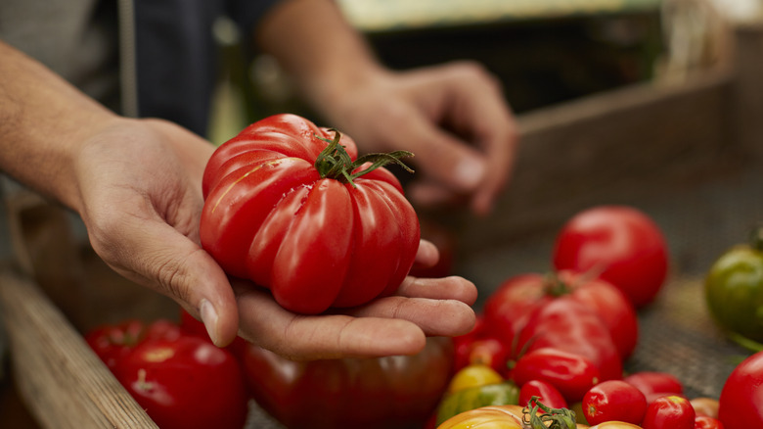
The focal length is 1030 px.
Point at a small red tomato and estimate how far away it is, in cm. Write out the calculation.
Position in the image: (615, 250)
Opposite edges: (562, 227), (666, 272)
Size in pixels = √((666 − 562)² + (272 − 227)²) = 113 px
Actual size ≈ 7.2 cm
Depth = focal length × actual size / size in pixels = 1030 × 7.2 / 113 = 65.6 cm
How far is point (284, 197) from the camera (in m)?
0.448
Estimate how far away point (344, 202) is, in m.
0.441
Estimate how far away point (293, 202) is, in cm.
44.4
